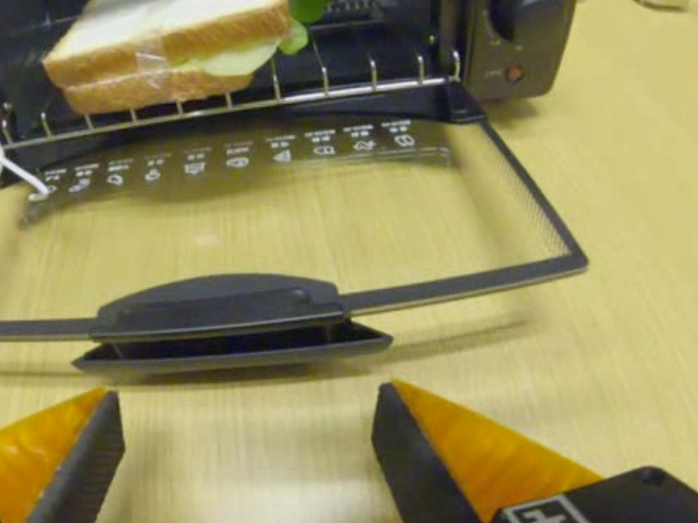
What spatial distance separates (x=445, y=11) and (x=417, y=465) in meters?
0.225

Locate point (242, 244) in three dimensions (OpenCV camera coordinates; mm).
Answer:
(-46, -8, 219)

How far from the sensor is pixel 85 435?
0.364 feet

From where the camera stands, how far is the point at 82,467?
0.327ft

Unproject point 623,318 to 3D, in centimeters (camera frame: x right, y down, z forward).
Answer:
(12.5, 3.3, 20.3)

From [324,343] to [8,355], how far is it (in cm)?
14.7

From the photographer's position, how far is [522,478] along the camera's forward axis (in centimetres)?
9.9

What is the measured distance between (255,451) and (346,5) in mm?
300

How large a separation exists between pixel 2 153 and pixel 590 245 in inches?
12.29

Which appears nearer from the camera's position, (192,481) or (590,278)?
(192,481)

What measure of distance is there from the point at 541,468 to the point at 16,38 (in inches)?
13.72

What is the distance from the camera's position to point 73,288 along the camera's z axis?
0.661 ft

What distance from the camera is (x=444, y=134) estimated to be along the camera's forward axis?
0.247 metres

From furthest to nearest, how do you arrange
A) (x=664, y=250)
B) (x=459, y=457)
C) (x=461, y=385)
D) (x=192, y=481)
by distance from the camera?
(x=664, y=250)
(x=461, y=385)
(x=192, y=481)
(x=459, y=457)

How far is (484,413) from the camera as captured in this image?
0.182m

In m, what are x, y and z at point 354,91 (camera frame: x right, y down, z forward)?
(0.005, -0.099, 0.249)

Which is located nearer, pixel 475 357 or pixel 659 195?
pixel 475 357

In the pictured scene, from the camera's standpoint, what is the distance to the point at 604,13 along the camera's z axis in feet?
1.268

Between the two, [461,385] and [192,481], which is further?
[461,385]

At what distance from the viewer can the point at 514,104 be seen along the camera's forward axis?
299 mm

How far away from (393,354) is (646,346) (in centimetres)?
11.6

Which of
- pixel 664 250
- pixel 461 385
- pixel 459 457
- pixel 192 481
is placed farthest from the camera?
pixel 664 250

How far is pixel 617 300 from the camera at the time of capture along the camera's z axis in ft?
0.687
